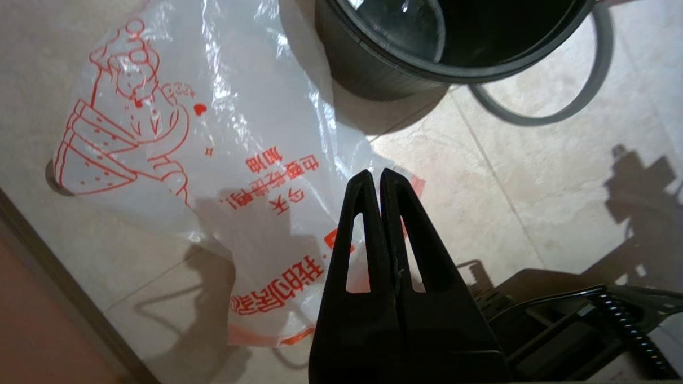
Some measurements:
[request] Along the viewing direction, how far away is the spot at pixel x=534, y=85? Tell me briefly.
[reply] Relative to the camera, the spot at pixel x=534, y=85 sits at a depth of 594 millimeters.
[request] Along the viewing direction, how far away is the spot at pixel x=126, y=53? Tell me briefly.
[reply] Relative to the camera, the spot at pixel x=126, y=53 sits at a depth of 379 millimeters.
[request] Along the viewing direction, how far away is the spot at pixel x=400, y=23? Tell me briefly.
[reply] Relative to the camera, the spot at pixel x=400, y=23 sits at a depth of 556 millimeters.
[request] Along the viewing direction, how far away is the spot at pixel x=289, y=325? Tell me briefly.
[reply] Relative to the camera, the spot at pixel x=289, y=325 sits at a depth of 386 millimeters.
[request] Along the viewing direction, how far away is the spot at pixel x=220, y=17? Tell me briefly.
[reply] Relative to the camera, the spot at pixel x=220, y=17 sits at a depth of 417 millimeters.
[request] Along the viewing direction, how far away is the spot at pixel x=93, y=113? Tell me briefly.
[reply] Relative to the camera, the spot at pixel x=93, y=113 sits at a depth of 396 millimeters.
